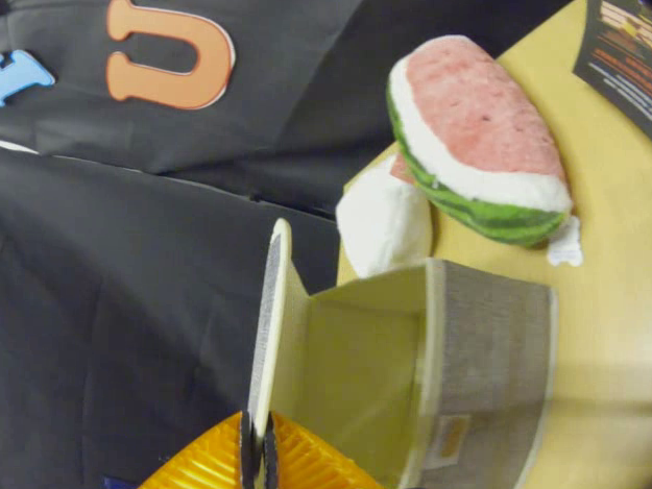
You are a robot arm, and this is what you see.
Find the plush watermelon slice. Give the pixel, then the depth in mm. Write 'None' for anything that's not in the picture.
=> column 477, row 144, 264 mm
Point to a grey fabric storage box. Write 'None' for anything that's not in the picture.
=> column 494, row 353
